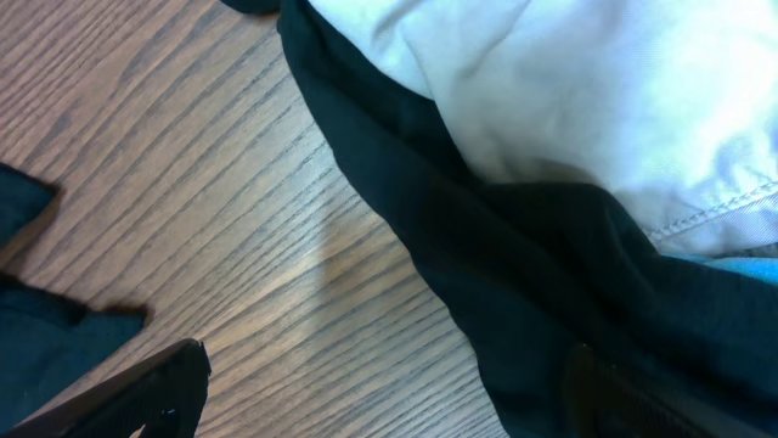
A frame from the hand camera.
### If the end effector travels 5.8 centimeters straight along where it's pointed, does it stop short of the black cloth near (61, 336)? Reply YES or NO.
YES

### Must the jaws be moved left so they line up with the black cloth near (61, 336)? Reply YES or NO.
YES

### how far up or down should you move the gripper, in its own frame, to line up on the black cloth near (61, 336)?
down 6.6 centimeters

